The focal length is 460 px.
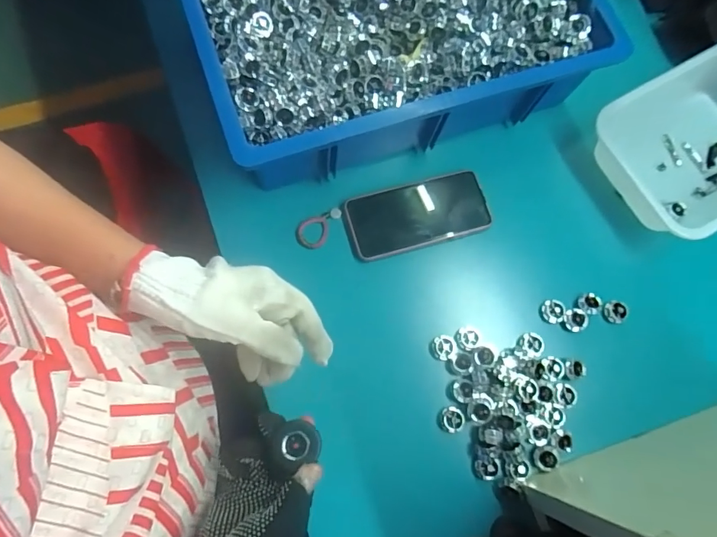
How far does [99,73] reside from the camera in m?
1.710

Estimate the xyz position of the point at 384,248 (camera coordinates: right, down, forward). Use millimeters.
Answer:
(31, -24, 541)

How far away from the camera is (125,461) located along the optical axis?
0.281 m

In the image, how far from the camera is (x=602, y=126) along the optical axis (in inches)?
22.83

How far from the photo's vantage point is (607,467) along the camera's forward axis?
0.515 metres

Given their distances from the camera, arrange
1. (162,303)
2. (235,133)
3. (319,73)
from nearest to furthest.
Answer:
(162,303), (235,133), (319,73)

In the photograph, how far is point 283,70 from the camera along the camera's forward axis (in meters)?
0.492

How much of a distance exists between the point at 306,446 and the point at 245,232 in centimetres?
31.5

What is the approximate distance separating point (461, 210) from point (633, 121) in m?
0.272

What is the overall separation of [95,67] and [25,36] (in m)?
0.231

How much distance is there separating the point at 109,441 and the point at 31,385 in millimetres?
76

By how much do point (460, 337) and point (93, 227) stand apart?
378 mm

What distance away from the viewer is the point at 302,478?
34.0cm

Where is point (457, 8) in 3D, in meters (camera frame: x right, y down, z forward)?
(0.124, -0.326, 0.579)

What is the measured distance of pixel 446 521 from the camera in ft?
1.751

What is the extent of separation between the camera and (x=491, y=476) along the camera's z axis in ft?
1.594

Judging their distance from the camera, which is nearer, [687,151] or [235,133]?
[235,133]

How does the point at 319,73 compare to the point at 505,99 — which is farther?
the point at 505,99

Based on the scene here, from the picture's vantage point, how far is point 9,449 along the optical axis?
0.674 ft

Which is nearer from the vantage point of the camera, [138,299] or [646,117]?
[138,299]

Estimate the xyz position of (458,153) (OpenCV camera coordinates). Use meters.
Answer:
(0.132, -0.153, 0.613)

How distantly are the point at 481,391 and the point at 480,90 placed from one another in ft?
1.063

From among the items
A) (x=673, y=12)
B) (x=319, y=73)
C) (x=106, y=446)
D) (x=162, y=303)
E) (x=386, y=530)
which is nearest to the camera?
(x=106, y=446)
